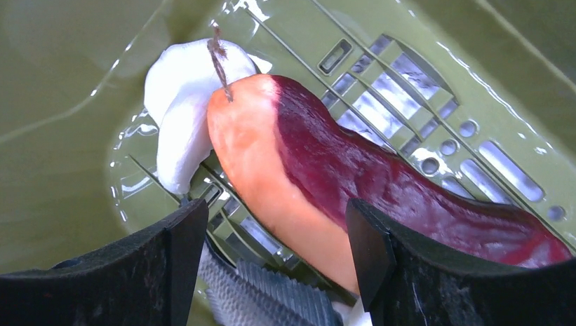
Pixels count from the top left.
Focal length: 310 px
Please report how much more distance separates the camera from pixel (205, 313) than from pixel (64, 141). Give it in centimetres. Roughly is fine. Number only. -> 3
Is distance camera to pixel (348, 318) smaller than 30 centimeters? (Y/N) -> Y
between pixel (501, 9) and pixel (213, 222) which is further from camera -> pixel (213, 222)
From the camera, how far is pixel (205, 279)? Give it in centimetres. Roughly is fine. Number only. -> 21
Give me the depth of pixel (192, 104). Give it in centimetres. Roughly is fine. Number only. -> 17
